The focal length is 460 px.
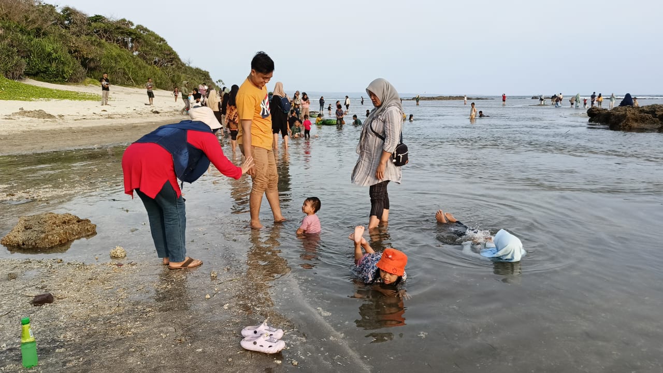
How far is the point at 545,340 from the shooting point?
3373mm

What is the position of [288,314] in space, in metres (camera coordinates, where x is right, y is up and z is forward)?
(-0.35, -1.04, 3.76)

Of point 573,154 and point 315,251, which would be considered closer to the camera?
point 315,251

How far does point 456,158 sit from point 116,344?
11.6 m

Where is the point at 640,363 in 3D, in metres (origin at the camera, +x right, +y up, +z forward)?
(2.05, -1.18, 3.08)

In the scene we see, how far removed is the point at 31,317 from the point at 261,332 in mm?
1859

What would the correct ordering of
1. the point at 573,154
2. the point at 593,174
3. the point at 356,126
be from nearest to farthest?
the point at 593,174
the point at 573,154
the point at 356,126

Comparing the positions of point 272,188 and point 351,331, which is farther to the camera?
point 272,188

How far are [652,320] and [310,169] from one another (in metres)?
8.29

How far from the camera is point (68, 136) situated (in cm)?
1586

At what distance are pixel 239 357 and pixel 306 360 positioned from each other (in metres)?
0.45

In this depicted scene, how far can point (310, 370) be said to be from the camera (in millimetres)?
2986

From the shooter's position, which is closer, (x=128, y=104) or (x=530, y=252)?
(x=530, y=252)

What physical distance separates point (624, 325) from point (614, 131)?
73.2 feet

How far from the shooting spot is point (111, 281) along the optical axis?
4355 millimetres

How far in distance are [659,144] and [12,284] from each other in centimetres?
1897

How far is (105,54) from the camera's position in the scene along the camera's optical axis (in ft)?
124

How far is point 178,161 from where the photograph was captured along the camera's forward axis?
4.23 meters

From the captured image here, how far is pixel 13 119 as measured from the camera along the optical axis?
16938 mm

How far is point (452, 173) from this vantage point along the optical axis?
1072cm

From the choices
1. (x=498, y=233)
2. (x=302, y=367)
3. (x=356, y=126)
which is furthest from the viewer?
(x=356, y=126)

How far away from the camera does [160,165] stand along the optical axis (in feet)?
13.6

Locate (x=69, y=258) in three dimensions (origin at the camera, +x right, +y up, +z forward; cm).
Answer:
(-281, -77, 498)
